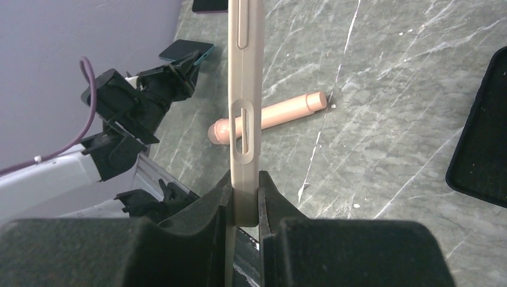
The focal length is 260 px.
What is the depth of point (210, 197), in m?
0.101
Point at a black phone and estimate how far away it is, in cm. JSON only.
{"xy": [182, 47], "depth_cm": 61.9}
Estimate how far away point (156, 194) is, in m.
0.689
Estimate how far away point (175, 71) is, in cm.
47.5
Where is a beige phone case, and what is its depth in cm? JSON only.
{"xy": [241, 17], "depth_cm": 9.2}
